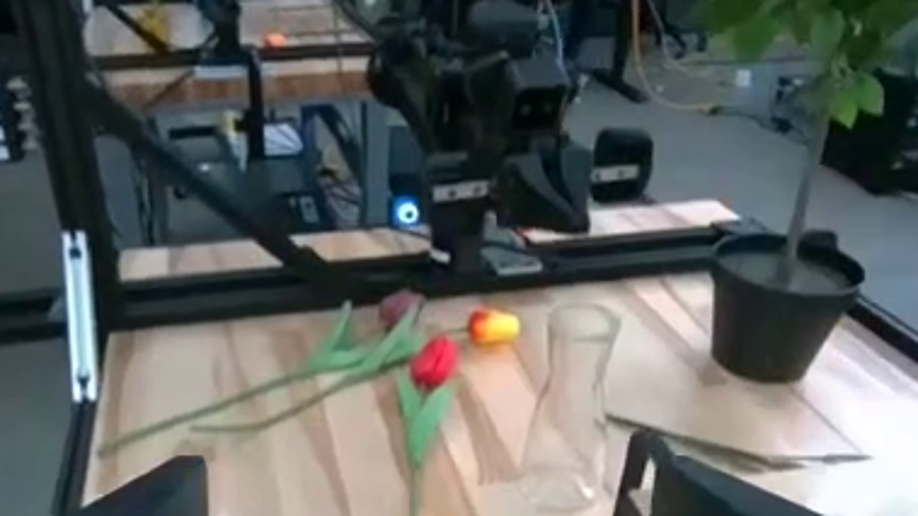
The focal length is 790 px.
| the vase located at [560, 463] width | 4.6 cm |
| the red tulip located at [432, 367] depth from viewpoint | 67.2 cm |
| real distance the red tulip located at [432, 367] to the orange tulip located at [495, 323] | 9.9 cm |
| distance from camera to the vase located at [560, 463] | 55.7 cm |
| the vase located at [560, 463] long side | 14.9 cm |
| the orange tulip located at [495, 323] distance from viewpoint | 73.8 cm |
